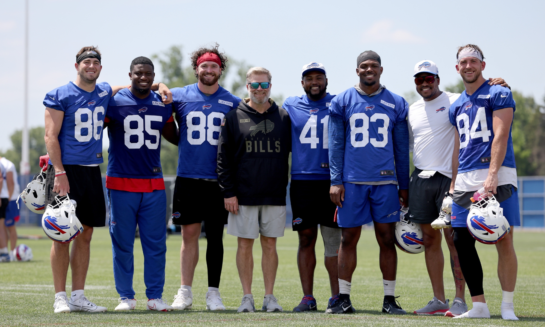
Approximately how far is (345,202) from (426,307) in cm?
138

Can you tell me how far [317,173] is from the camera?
39.5 feet

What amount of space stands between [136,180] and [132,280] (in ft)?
3.79

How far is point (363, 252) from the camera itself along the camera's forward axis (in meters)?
32.1

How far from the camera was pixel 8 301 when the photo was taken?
42.2 ft

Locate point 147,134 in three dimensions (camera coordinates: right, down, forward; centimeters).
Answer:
(-134, -31, 1198)

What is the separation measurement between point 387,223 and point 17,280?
818cm

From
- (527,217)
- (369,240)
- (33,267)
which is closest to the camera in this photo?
(33,267)

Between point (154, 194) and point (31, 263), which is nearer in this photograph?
point (154, 194)

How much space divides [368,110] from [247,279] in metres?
2.18

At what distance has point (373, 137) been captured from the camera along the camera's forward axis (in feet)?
37.9

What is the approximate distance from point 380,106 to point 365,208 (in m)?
1.10

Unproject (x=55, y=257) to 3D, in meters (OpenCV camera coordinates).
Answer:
(-2.21, 0.96, 11.31)

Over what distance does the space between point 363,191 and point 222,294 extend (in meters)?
4.30

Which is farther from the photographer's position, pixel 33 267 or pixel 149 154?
pixel 33 267

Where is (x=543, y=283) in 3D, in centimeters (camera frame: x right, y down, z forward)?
(432, 192, 1772)

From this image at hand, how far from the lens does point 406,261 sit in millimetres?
26906

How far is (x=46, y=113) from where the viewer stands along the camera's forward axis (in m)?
11.2

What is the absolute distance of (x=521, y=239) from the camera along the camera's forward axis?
4725 cm

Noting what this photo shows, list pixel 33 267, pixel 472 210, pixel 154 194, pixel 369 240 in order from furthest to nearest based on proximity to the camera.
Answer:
pixel 369 240 → pixel 33 267 → pixel 154 194 → pixel 472 210

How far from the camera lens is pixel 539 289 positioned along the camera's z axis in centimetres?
1611

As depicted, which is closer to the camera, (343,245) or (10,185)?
(343,245)

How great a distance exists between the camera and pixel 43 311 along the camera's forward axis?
11227 millimetres
